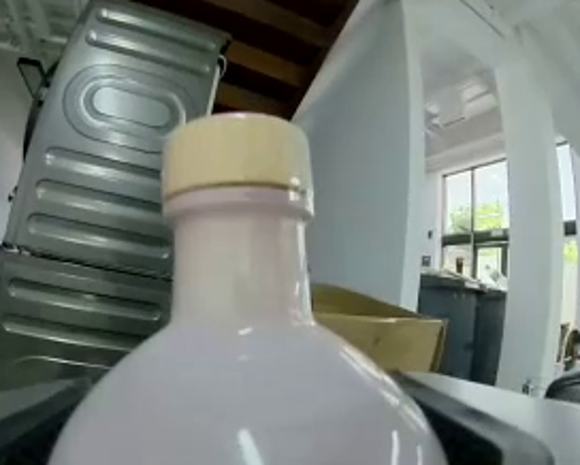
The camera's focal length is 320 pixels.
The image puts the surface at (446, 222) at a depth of 4.52 m.
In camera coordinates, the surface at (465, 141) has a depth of 3.85 m.
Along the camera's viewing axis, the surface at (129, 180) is 0.80 m out.
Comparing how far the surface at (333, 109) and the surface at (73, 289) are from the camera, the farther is the surface at (333, 109).
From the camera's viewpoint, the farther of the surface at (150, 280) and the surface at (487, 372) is the surface at (487, 372).
